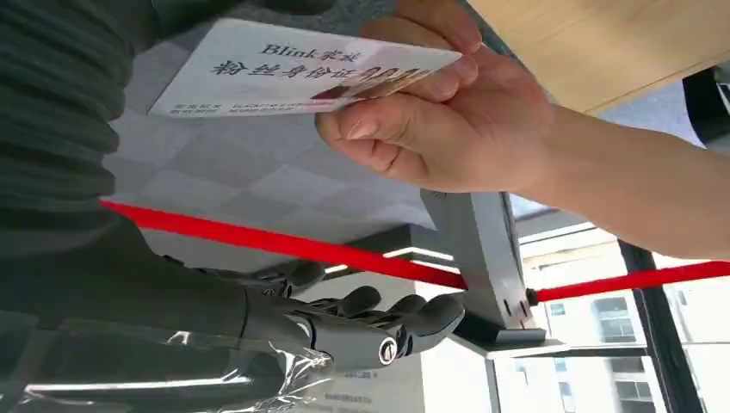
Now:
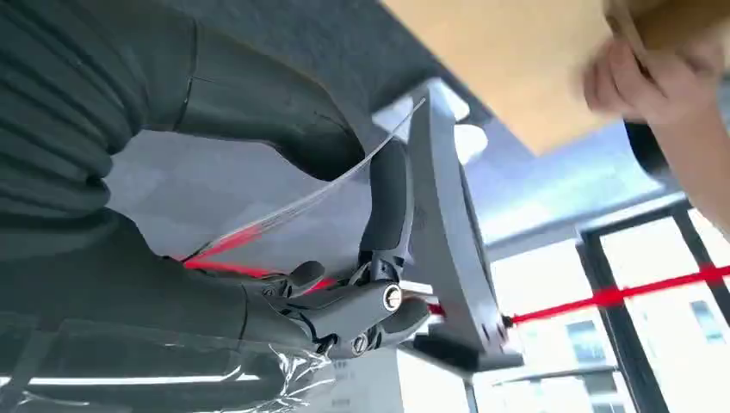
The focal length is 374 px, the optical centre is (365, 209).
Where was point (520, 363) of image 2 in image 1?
[543, 340]
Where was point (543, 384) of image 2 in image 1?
[566, 361]
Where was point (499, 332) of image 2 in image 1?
[522, 308]
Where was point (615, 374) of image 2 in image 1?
[644, 357]
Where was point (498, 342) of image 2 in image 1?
[519, 317]
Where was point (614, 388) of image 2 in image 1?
[641, 368]
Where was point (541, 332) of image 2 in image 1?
[568, 306]
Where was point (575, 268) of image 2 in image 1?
[611, 245]
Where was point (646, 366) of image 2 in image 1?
[678, 349]
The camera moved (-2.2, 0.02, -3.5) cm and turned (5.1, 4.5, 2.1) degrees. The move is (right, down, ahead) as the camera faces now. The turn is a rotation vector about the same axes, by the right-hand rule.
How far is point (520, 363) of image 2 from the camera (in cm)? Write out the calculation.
Match in image 1: (543, 340)
Lens distortion: small
With the camera's turn undone = (543, 340) rotated by (-5.1, -4.5, -2.1) degrees = (519, 367)
Shift in y = 367 − 363 = 4 px, too small to triangulate
Depth by eye ≈ 113.0 cm
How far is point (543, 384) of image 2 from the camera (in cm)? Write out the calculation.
Match in image 1: (566, 361)
Lens distortion: small
With the camera's turn undone = (566, 361) rotated by (-5.1, -4.5, -2.1) degrees = (543, 387)
Shift in y = 387 − 384 = 3 px, too small to triangulate
Depth by eye ≈ 315.9 cm
